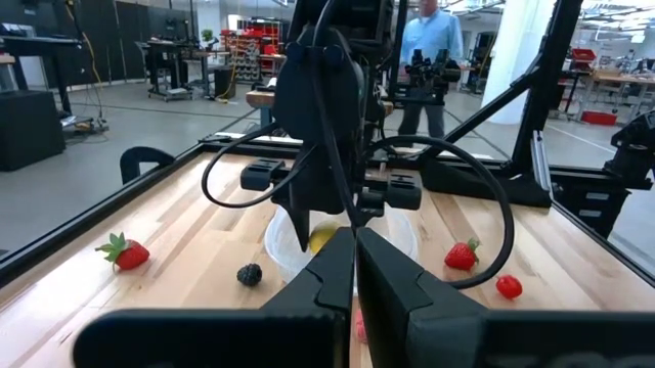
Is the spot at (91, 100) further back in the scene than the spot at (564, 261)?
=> yes
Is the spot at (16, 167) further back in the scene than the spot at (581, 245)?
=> yes
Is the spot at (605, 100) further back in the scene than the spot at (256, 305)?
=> yes
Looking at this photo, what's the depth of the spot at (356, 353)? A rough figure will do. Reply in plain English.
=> Depth: 292 mm.
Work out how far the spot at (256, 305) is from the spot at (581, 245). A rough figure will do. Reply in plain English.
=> I'd say 479 mm.
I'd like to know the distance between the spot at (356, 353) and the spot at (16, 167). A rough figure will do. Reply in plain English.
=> Estimated: 3184 mm.
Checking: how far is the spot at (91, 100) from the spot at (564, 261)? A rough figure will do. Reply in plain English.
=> About 4850 mm apart.
